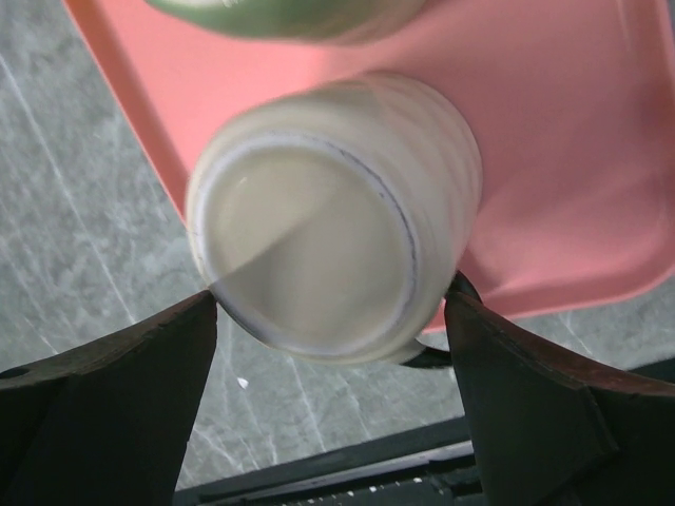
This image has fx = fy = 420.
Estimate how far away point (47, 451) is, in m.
0.066
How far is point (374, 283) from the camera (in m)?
0.115
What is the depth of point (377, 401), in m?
0.251
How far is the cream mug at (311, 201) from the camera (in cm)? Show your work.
Physical size ≈ 8.5 cm
Opposite edges: (199, 158), (459, 259)
Size in pixels = √((459 - 199)² + (259 - 158)²) = 279 px
Distance = focal length × physical size / size in pixels = 420 × 8.5 / 279 = 12.8 cm
